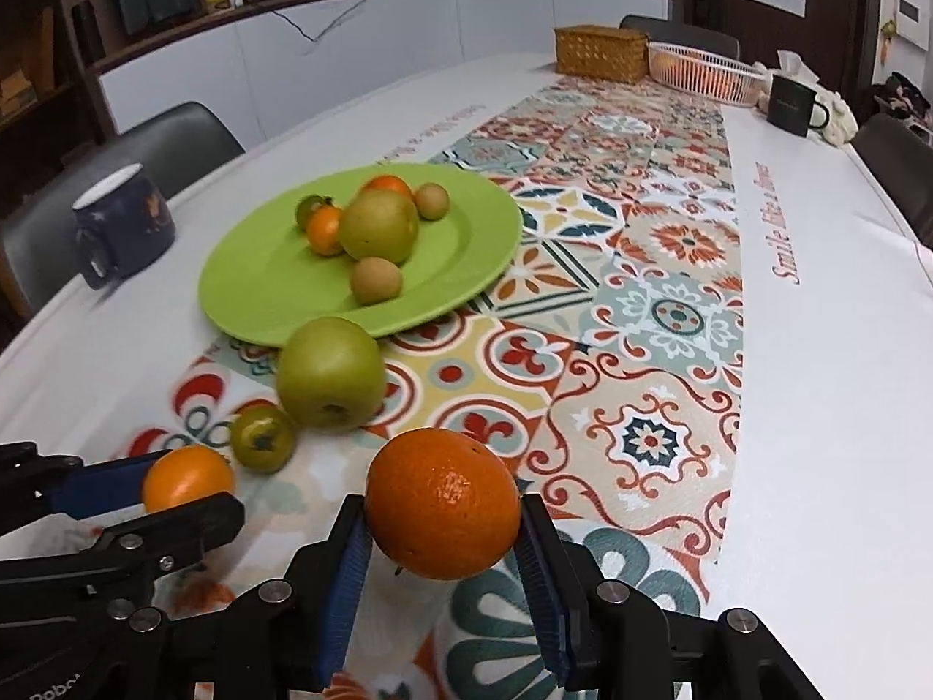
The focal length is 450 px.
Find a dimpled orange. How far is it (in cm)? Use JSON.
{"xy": [442, 503], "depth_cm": 9.4}
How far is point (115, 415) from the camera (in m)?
0.22
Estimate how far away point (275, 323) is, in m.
0.23
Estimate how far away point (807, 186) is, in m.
0.35
